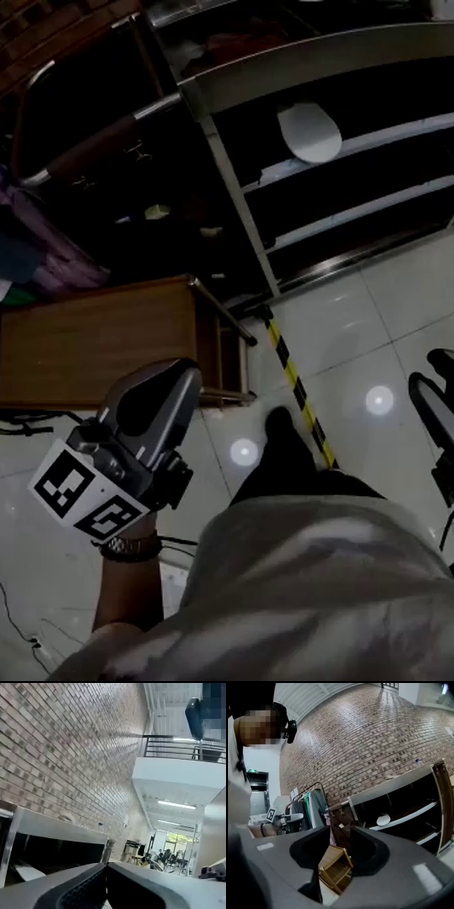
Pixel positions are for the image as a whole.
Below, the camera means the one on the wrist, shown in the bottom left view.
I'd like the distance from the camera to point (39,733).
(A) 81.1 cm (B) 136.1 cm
A

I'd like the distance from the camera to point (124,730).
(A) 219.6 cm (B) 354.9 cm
A

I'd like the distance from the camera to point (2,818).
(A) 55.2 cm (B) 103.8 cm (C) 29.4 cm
C

